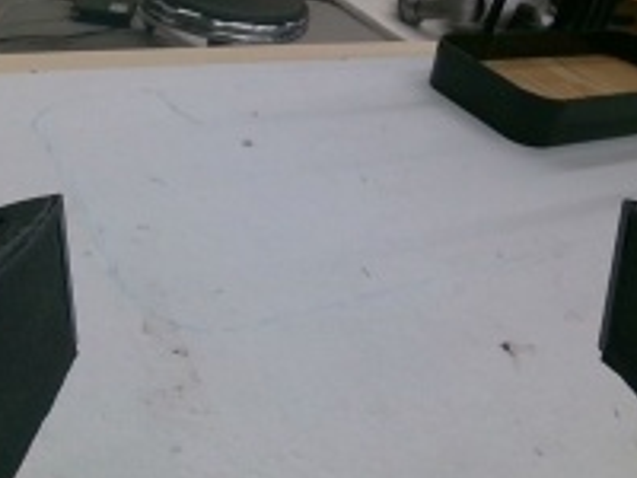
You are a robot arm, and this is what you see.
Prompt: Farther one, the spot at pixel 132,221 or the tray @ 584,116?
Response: the tray @ 584,116

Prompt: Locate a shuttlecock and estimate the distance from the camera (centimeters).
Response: can't see any shuttlecock

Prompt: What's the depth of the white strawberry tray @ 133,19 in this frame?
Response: not in frame

